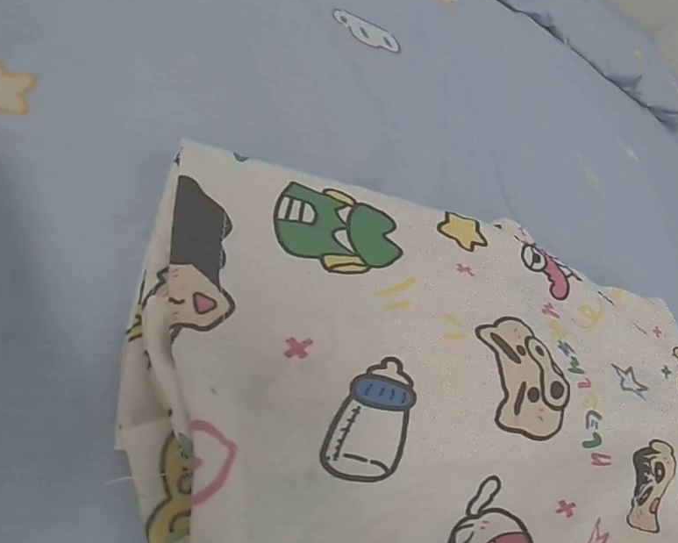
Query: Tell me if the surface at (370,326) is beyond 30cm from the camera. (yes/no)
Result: no
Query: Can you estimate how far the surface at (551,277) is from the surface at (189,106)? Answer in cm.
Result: Best guess: 18cm.
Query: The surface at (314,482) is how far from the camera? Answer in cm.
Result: Its depth is about 11cm.
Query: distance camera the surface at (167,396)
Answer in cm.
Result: That's 12cm.
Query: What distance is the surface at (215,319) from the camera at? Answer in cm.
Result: Looks like 13cm.
